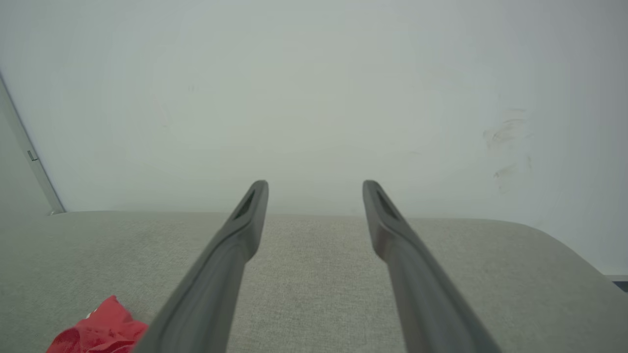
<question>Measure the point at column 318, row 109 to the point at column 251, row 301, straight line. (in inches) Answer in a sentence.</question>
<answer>Between the point at column 318, row 109 and the point at column 251, row 301, the distance is 16.9 inches.</answer>
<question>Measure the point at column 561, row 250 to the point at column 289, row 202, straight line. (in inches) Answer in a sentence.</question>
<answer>Between the point at column 561, row 250 and the point at column 289, row 202, the distance is 21.7 inches.</answer>
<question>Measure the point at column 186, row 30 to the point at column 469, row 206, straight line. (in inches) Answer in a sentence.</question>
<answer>Between the point at column 186, row 30 and the point at column 469, row 206, the distance is 31.8 inches.</answer>
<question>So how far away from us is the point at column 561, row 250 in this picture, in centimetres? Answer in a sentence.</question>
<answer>The range from the camera to the point at column 561, row 250 is 34.4 centimetres.</answer>
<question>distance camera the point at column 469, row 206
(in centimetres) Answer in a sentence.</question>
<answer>The distance from the camera to the point at column 469, row 206 is 59.4 centimetres.</answer>
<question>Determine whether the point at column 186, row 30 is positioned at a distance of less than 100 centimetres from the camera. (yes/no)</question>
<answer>yes</answer>
